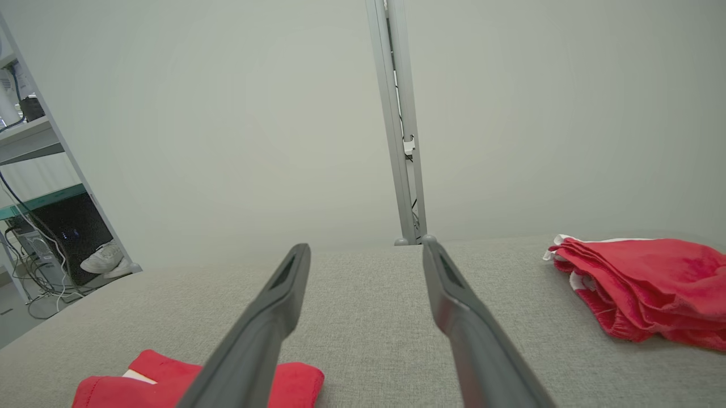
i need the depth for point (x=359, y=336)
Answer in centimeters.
27.5
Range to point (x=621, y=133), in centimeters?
53.5
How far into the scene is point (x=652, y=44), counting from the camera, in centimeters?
47.1
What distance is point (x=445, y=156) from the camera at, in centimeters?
63.8
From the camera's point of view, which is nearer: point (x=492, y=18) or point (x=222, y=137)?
point (x=492, y=18)
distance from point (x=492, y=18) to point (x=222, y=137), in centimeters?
65.3
